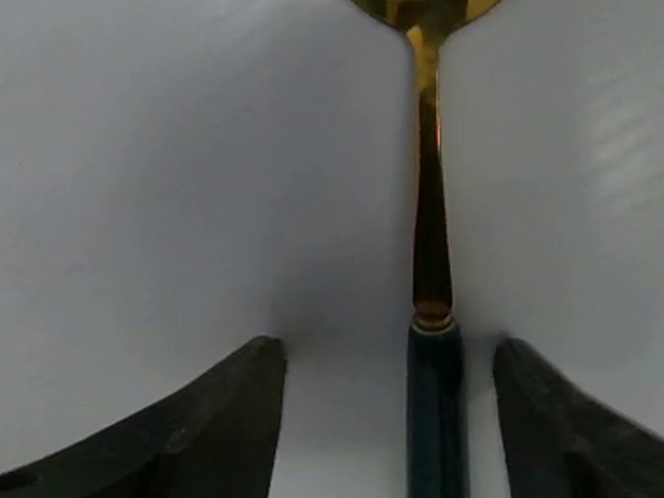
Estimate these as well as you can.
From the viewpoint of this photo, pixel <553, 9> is 11.2 cm away.
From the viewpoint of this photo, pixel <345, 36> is 12.0 cm away.
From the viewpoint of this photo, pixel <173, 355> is 15.9 cm away.
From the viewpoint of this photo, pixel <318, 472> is 16.9 cm away.
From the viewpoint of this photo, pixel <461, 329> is 14.3 cm away.
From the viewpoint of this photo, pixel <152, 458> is 8.3 cm away.
